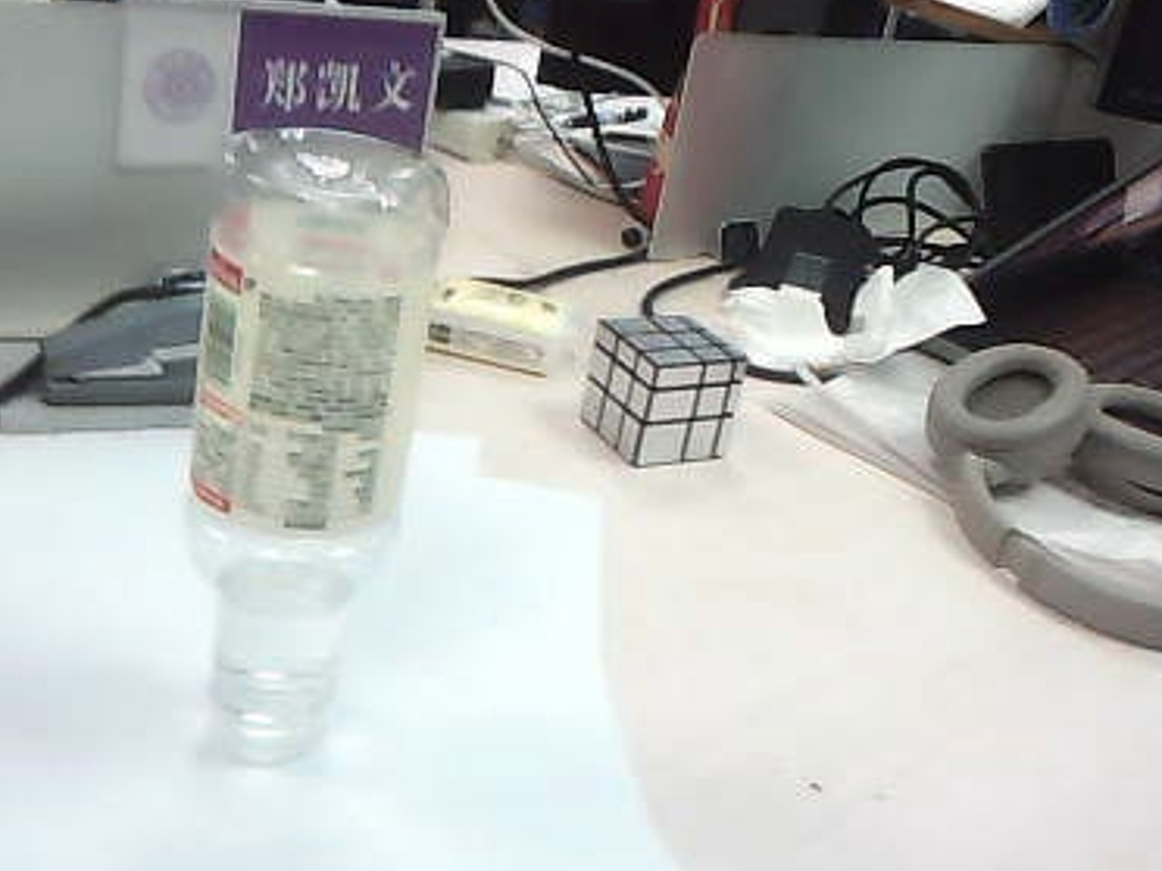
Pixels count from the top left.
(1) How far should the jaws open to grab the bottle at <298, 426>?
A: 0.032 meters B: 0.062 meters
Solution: B
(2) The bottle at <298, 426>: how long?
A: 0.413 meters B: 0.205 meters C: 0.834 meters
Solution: B
